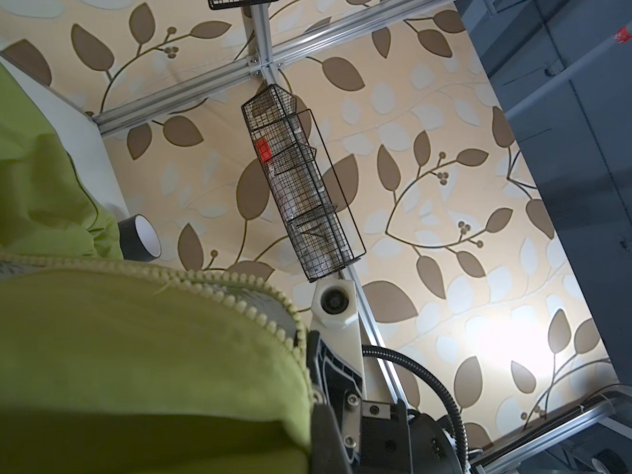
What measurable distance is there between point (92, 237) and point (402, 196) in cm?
64.4

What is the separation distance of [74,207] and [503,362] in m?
0.895

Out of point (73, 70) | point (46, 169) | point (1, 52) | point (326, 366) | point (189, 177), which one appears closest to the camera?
point (326, 366)

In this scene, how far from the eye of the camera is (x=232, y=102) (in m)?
0.780

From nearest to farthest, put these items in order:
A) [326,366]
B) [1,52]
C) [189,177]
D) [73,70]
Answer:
[326,366], [1,52], [73,70], [189,177]

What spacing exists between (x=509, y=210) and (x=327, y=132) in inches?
19.39

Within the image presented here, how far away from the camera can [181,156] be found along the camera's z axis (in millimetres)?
761

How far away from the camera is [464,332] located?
76.6 cm

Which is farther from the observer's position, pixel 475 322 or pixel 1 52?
pixel 475 322

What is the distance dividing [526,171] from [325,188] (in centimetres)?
52.2

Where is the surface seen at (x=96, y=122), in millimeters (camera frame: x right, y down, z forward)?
(-507, -246, 716)

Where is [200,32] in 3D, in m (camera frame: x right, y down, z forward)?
(-0.231, -0.381, 0.630)

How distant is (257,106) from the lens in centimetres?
74.4

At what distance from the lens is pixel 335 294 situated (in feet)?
0.862

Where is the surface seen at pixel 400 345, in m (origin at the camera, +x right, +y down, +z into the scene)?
(0.202, 0.243, 0.752)

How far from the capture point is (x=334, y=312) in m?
0.253

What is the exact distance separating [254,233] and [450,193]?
0.493 meters

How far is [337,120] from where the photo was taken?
31.10 inches

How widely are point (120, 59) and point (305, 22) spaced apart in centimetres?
40.9

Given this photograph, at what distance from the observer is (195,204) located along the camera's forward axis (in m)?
0.754

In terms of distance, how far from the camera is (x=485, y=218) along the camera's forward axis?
2.607 feet

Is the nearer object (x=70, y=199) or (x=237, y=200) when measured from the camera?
(x=70, y=199)

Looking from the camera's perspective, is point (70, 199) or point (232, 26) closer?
point (70, 199)
